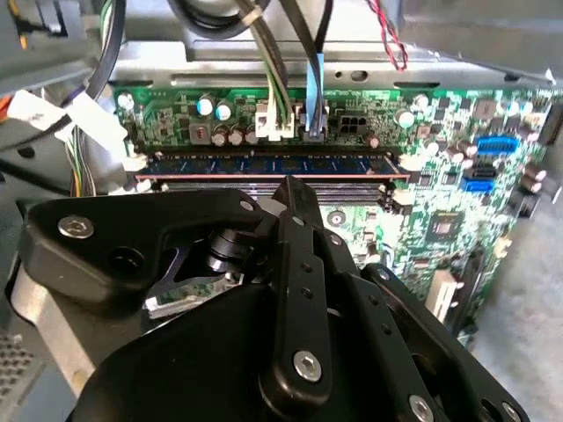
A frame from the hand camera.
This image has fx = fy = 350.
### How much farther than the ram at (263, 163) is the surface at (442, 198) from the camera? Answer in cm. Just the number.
3.8

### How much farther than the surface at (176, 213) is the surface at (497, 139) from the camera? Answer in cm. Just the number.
10.3

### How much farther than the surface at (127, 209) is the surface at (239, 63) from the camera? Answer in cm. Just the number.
10.3

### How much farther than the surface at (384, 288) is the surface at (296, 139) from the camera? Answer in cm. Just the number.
8.5

